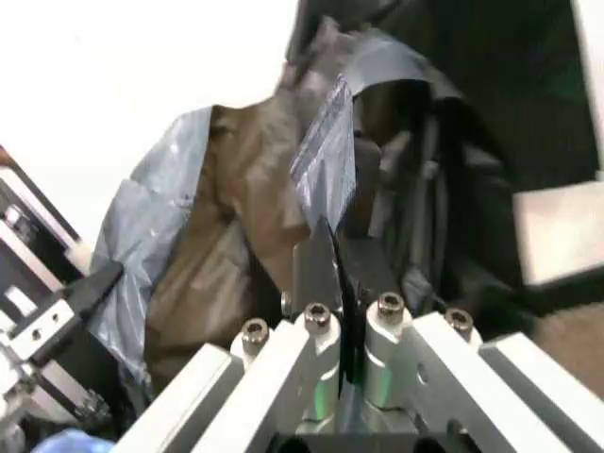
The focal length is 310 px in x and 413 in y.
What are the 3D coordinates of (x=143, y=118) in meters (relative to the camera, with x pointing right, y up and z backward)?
(-0.254, 0.136, -0.510)

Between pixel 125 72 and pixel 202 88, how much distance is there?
12.7cm

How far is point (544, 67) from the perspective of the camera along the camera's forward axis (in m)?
0.308

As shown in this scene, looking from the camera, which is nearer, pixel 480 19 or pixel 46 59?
pixel 480 19

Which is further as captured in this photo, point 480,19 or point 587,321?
point 587,321

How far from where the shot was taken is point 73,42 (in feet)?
1.563

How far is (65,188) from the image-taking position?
63.5 cm

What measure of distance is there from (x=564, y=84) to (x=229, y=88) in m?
0.400

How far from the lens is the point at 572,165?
0.356 metres

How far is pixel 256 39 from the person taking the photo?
0.409 meters

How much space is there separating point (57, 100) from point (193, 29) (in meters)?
0.302

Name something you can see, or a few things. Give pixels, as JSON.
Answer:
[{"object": "bag", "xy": [245, 188]}]

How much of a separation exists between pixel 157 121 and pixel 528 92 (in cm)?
51.1

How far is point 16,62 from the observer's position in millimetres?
519

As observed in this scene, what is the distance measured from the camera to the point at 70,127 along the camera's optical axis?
55.6 cm

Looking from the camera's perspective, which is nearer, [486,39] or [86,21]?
[486,39]

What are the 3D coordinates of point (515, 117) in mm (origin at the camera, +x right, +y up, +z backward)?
(242, 92, -338)

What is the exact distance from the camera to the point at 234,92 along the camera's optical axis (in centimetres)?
45.5
